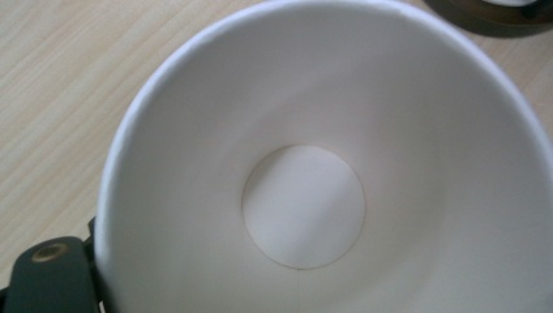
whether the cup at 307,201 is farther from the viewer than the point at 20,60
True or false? False
